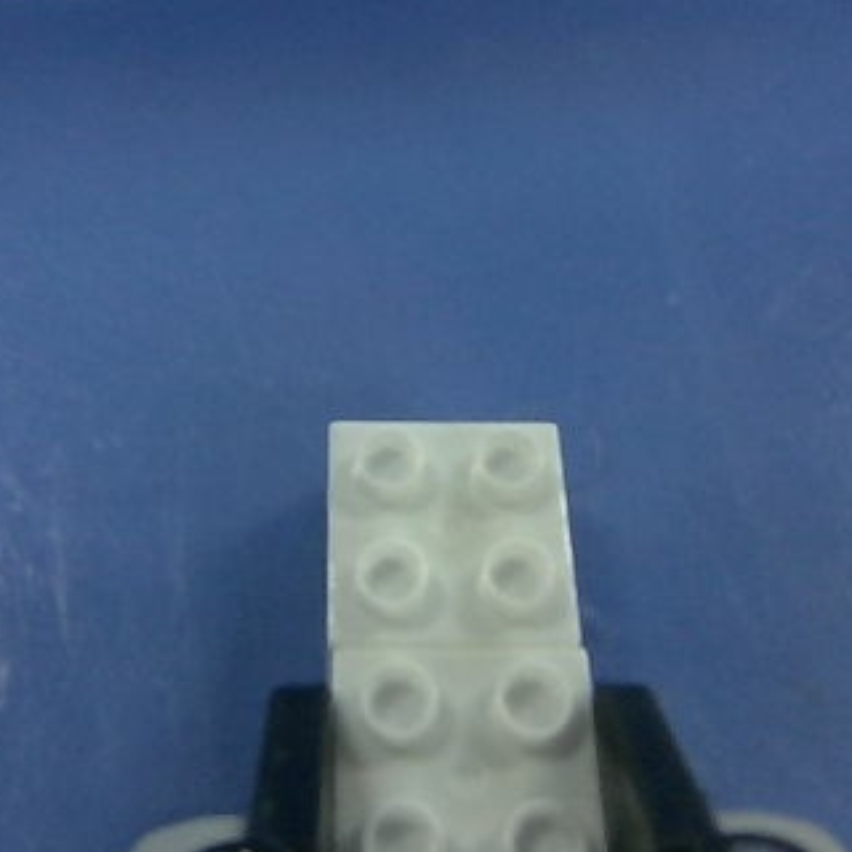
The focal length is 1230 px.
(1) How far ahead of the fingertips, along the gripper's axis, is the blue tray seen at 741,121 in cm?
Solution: 8.4 centimetres
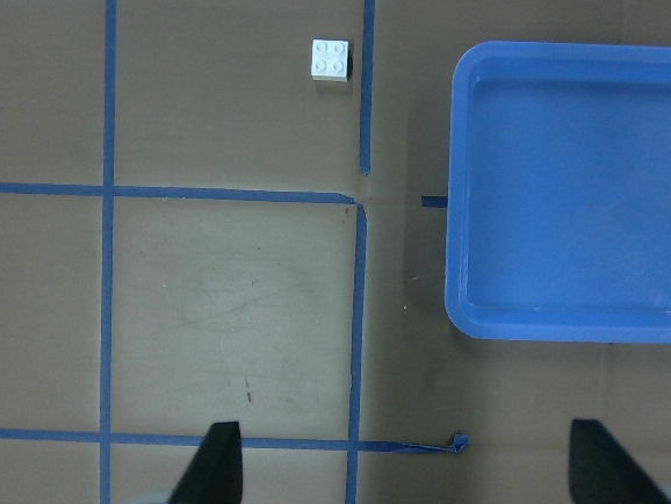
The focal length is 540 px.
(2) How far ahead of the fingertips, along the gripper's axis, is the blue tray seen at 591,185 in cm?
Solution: 35.9 centimetres
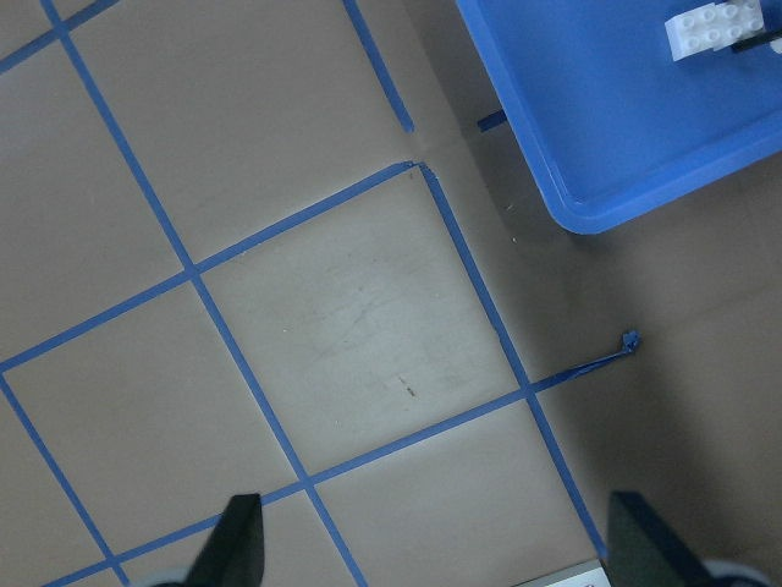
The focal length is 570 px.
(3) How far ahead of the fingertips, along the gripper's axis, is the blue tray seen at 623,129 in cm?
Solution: 34.0 centimetres
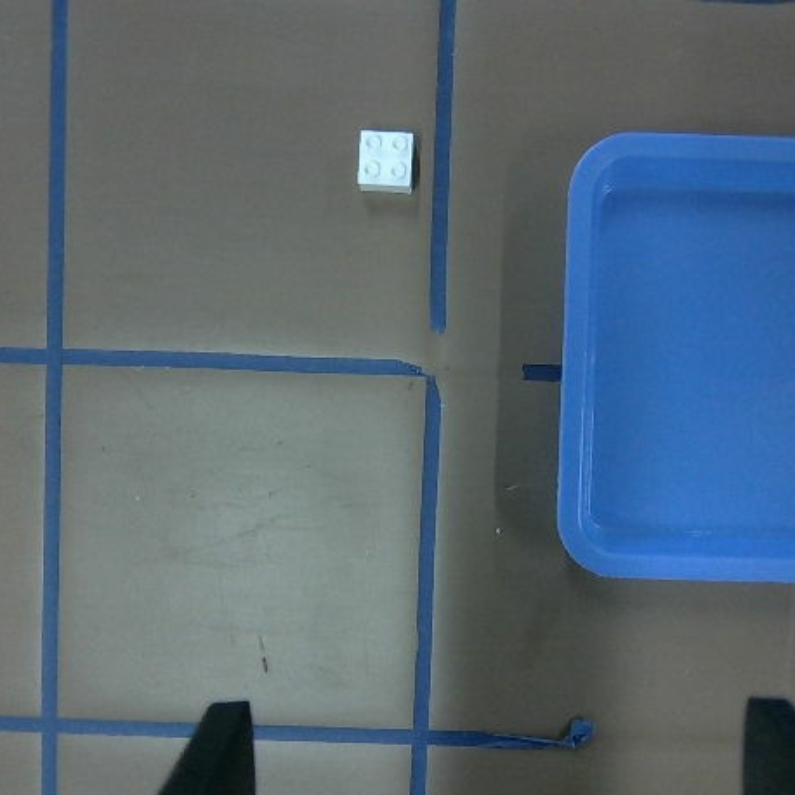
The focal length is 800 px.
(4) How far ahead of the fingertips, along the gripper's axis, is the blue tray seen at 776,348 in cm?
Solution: 35.9 centimetres
